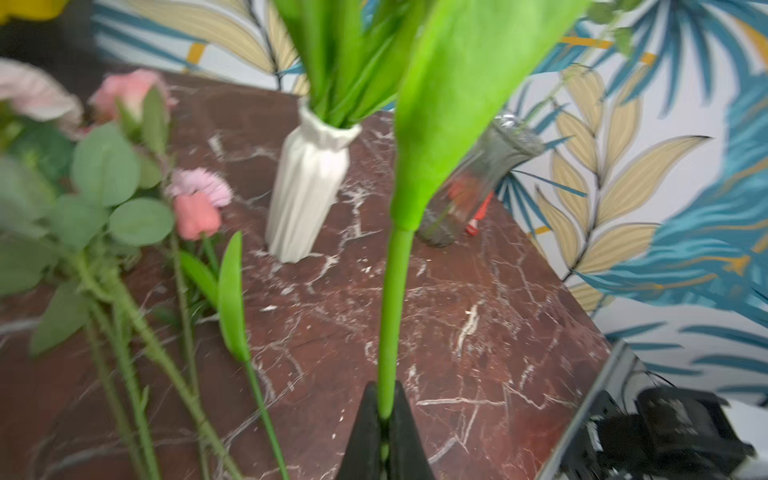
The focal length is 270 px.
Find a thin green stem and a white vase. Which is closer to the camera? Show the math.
Thin green stem: pixel (401, 239), depth ~ 6.3 cm
White vase: pixel (313, 165), depth ~ 23.7 cm
Depths: 6.3 < 23.7
Closer: thin green stem
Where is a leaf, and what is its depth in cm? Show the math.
Location: (142, 219)
Edges: (141, 198), (141, 245)
Apparent span = 245 - 198 = 47 px
Actual span ~ 3.3 cm
Depth = focal length * actual span / apparent span = 270 * 3.3 / 47 = 19.0 cm
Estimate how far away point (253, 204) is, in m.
0.364
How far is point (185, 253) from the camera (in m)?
0.262
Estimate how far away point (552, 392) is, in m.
0.428
